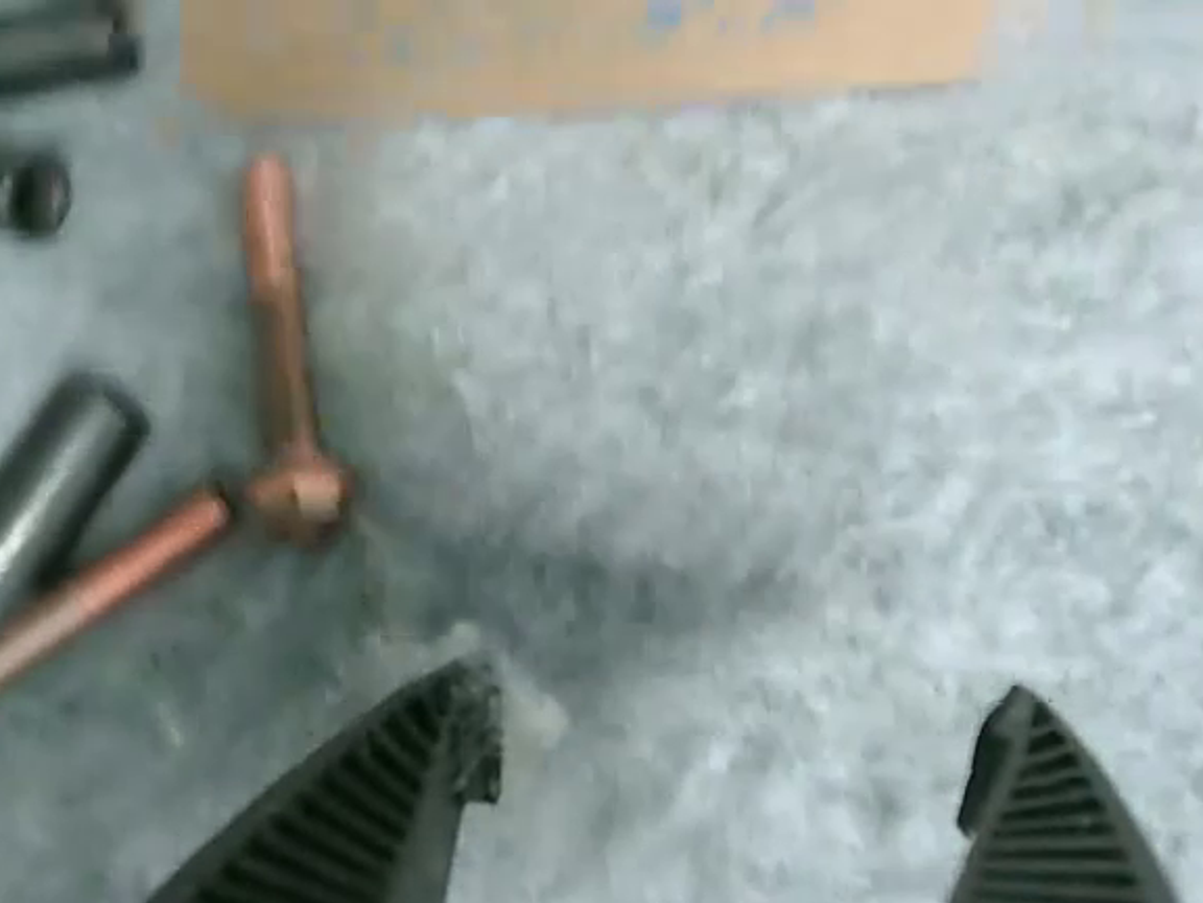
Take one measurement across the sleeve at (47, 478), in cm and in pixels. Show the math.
Actual size ≈ 1.8 cm
Edge pixels: (6, 450), (94, 510)
Size in the image = √((94 − 6)² + (510 − 450)²) = 107 px
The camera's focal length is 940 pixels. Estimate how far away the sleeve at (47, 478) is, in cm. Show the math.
Distance = focal length × actual size ÷ size in the image = 940 × 1.8 ÷ 107 = 15.8 cm
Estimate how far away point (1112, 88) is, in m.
0.187
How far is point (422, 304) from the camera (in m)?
0.183
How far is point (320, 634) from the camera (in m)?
0.169
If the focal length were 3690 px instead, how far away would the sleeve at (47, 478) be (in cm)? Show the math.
Distance = focal length × actual size ÷ size in the image = 3690 × 1.8 ÷ 107 = 62.1 cm
